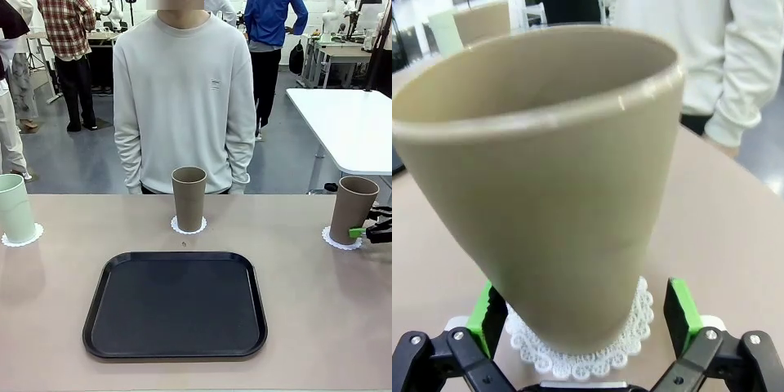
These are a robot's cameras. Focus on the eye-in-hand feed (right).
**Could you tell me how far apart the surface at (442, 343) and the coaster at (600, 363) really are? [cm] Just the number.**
10.1

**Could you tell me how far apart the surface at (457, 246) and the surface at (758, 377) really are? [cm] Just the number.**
22.9

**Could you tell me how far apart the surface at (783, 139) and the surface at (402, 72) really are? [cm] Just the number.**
238.7

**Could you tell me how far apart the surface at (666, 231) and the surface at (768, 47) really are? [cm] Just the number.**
38.6

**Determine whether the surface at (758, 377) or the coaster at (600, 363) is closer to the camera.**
surface at (758, 377)

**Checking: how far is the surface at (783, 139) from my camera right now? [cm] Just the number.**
190.7

